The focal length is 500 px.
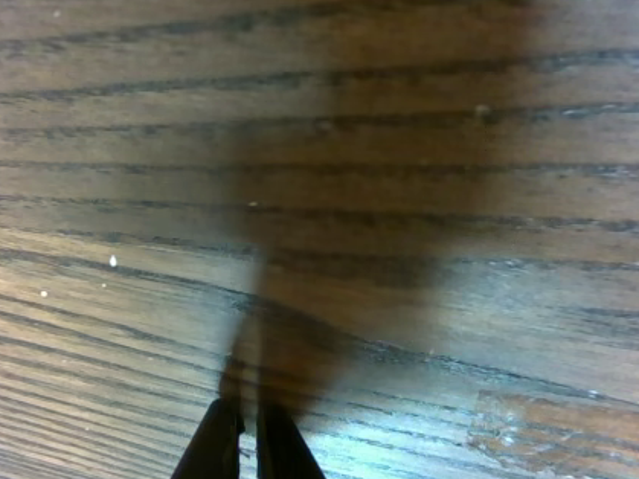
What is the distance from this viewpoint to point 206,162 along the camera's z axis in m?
0.07

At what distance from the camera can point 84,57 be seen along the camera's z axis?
0.07 metres

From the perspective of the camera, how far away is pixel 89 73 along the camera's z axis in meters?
0.07

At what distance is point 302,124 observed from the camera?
0.214 ft

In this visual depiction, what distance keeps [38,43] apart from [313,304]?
0.06m

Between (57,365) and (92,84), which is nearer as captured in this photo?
(92,84)

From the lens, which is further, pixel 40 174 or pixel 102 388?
pixel 102 388

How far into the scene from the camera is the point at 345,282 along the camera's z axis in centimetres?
7.6

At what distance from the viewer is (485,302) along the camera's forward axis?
0.243ft

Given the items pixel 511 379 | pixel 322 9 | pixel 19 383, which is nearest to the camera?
pixel 322 9

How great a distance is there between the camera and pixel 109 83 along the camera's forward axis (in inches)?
2.59

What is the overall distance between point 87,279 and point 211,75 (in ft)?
0.15

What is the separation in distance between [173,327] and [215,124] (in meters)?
0.04

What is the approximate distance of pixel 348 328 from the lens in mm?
81

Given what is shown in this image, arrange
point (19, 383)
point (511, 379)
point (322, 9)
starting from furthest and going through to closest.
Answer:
1. point (19, 383)
2. point (511, 379)
3. point (322, 9)

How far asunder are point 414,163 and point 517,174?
0.041ft

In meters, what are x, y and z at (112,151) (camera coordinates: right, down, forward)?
(-0.031, -0.013, 0.071)

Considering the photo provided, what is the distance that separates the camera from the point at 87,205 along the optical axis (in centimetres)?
7.7

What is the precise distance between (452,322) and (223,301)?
0.04 meters

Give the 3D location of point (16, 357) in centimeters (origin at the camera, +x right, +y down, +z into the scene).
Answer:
(-6.6, 2.6, 10.0)

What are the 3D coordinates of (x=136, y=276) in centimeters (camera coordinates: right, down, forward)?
(-3.2, 0.6, 8.3)

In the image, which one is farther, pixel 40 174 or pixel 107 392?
pixel 107 392
